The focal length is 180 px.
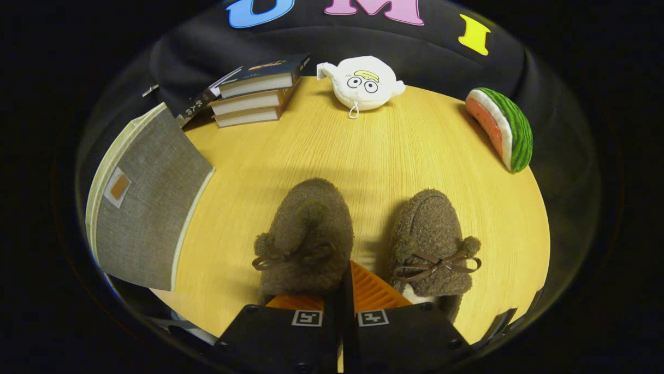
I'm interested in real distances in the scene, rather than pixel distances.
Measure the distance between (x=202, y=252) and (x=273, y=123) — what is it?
0.307 meters

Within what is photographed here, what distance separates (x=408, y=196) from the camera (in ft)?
0.750

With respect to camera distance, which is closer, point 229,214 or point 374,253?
point 374,253

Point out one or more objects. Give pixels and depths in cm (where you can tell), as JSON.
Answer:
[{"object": "grey fabric storage box", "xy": [144, 206]}, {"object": "watermelon-slice toy", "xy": [502, 128]}, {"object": "white plush toy", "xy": [363, 84], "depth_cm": 29.6}, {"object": "round wooden table", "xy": [380, 153], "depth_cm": 27.8}]

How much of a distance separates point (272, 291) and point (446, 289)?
0.135 m

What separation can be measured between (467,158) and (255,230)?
38.6 centimetres

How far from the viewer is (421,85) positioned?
1.709 feet

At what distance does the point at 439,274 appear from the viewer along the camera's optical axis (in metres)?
0.114

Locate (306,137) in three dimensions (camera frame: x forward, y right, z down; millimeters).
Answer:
(309, -46, -102)

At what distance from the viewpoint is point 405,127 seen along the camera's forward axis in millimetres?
320

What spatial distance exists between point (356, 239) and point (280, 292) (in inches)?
4.91

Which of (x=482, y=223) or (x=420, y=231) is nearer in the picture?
(x=420, y=231)

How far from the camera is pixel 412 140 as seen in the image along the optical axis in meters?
0.296

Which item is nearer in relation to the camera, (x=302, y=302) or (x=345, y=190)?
(x=302, y=302)

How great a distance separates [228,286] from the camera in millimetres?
169

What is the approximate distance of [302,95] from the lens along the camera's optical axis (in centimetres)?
41.5

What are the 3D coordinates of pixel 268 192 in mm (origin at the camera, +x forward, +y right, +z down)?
(244, -90, 9)

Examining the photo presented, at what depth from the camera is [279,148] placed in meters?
0.296
